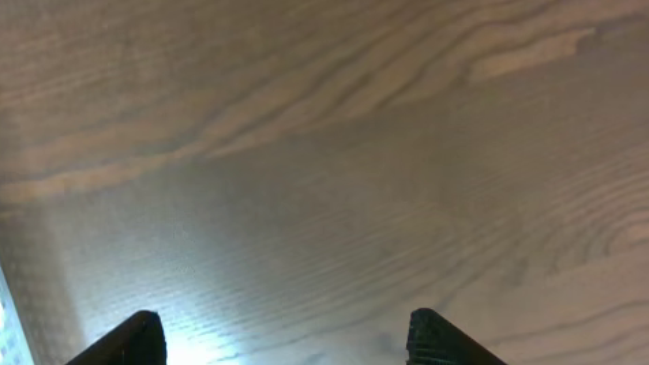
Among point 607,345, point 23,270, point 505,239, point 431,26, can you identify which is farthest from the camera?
point 607,345

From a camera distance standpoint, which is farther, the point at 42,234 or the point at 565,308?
the point at 565,308

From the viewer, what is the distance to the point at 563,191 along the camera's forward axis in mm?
403

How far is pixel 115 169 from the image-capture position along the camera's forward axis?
0.32 m

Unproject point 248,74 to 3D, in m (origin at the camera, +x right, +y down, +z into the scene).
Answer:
(-0.060, -0.084, 0.340)

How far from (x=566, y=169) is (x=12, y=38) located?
45.8 cm

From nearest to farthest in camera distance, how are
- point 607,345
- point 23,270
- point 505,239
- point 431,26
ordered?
point 23,270
point 431,26
point 505,239
point 607,345

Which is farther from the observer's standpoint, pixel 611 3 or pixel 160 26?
pixel 611 3

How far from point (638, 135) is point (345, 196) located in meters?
0.27

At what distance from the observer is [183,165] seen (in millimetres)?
335

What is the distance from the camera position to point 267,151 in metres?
0.35

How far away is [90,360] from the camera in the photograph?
0.07m

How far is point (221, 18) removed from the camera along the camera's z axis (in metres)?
0.33

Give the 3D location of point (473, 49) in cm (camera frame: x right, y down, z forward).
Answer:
(12.1, -10.9, 37.7)

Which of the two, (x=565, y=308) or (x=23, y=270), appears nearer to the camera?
(x=23, y=270)

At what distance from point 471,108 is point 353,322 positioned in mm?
202

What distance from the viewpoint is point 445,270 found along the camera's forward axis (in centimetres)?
38.5

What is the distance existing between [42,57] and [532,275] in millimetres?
436

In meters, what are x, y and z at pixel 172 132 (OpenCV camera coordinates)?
(-0.118, -0.039, 0.331)

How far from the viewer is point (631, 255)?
42.1cm

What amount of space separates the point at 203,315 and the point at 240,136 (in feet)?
0.48

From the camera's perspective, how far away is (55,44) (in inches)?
12.17

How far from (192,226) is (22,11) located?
204 millimetres
